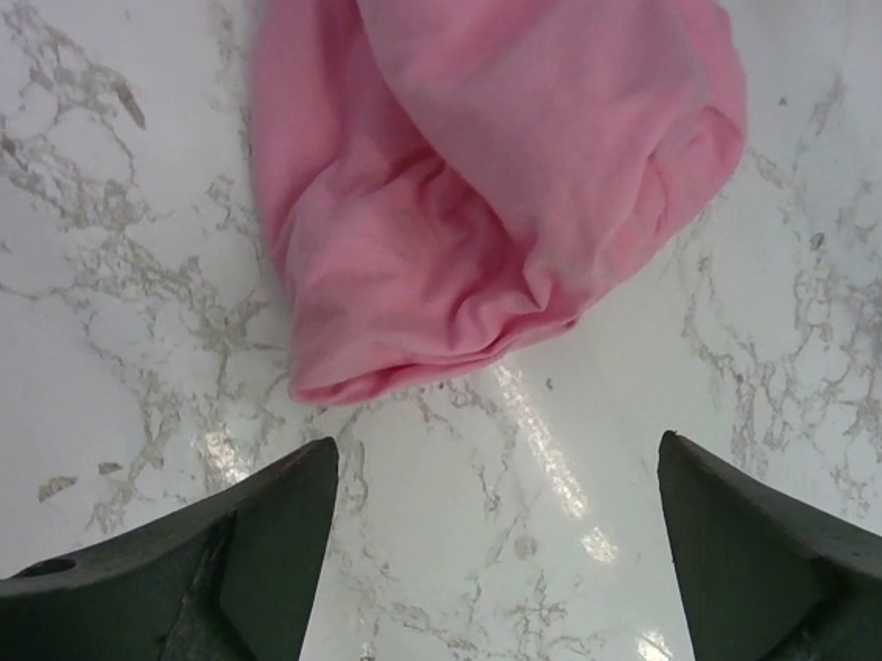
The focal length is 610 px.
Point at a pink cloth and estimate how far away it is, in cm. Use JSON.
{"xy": [474, 164], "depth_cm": 22.0}
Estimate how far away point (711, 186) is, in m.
0.292
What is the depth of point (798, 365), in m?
0.361
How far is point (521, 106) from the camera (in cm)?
20.0
